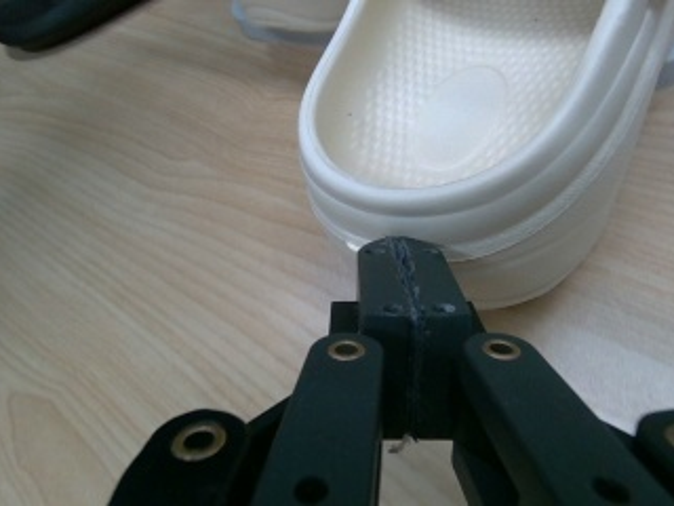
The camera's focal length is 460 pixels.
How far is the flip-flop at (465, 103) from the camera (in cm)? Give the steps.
Physical size ≈ 8.7 cm
Endpoints: (326, 46), (624, 168)
Apparent size = √((624 - 326)² + (168 - 46)²) = 322 px
Depth = focal length · physical size / apparent size = 460 · 8.7 / 322 = 12.4 cm
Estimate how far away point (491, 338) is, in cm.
7.6
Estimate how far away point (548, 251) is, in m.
0.104
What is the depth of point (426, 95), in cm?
14.0
